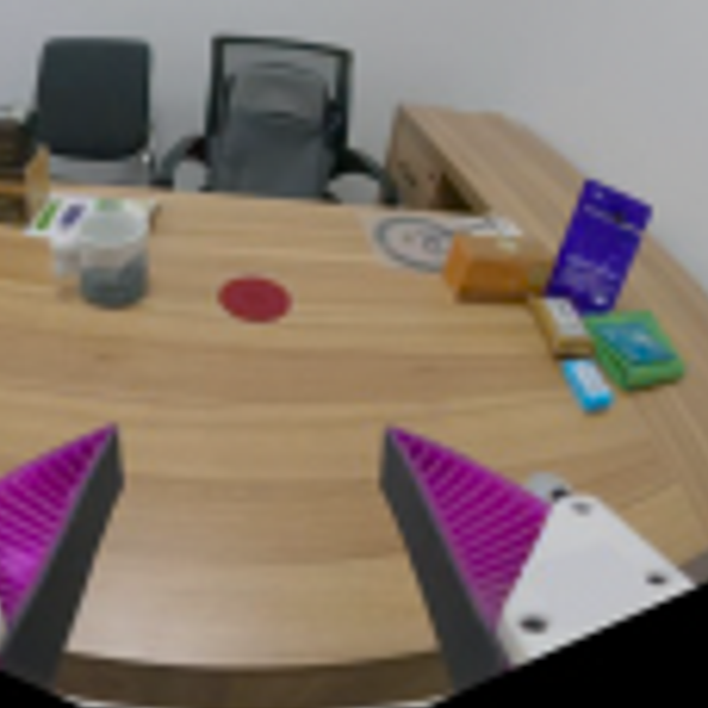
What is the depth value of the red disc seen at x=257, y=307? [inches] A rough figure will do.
26 inches
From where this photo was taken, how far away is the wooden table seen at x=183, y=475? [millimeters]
466 millimeters
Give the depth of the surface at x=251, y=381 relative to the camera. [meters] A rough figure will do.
0.57 meters
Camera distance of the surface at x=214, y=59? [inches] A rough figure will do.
53 inches
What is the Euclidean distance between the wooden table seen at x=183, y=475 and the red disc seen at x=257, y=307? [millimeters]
268 millimeters
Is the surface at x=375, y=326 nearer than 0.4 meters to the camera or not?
Nope
